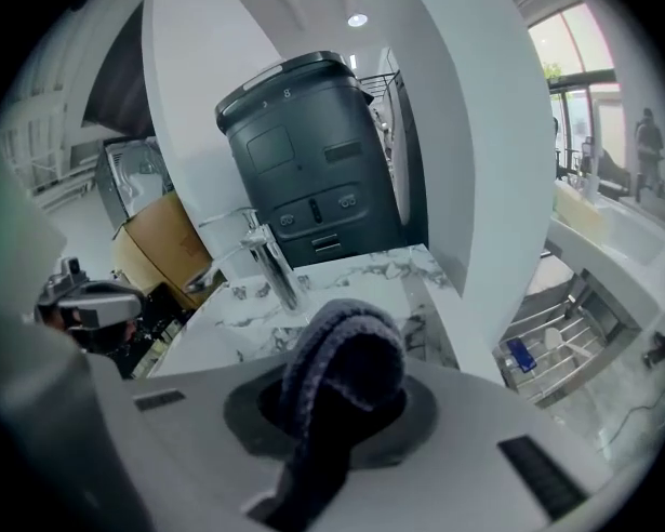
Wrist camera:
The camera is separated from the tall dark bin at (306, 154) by 45 cm.
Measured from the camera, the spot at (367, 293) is 25 cm away.
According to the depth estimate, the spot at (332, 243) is 61 cm from the camera.
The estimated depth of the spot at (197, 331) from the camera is 25 cm.
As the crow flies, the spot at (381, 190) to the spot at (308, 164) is 25 cm.
